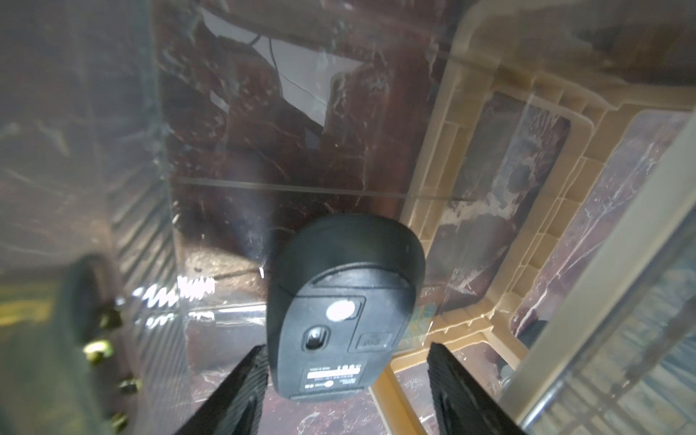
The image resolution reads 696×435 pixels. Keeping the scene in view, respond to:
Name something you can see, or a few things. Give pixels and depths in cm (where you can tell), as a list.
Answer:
- upturned mouse (344, 301): 8.7 cm
- clear drawer (112, 169)

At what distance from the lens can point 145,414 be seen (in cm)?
12.6

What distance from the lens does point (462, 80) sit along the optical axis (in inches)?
4.73

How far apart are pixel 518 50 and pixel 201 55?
14.8 centimetres

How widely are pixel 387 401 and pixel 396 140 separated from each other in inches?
5.82

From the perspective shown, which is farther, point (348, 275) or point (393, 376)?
point (393, 376)

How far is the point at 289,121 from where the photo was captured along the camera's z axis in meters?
0.095

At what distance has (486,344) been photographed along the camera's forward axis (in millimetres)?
297

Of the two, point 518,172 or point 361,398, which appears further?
point 361,398

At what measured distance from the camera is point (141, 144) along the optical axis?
0.079m

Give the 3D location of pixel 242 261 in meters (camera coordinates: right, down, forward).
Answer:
(-0.049, 0.019, 0.112)

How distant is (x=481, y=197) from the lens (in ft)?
0.547

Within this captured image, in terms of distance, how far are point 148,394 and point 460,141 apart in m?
0.204

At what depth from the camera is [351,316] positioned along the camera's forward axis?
0.091 m

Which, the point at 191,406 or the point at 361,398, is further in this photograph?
the point at 361,398

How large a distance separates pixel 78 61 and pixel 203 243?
0.062m

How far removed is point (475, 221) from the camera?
0.176 meters

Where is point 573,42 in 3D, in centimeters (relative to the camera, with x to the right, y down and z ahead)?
(13.1, -9.5, 14.1)
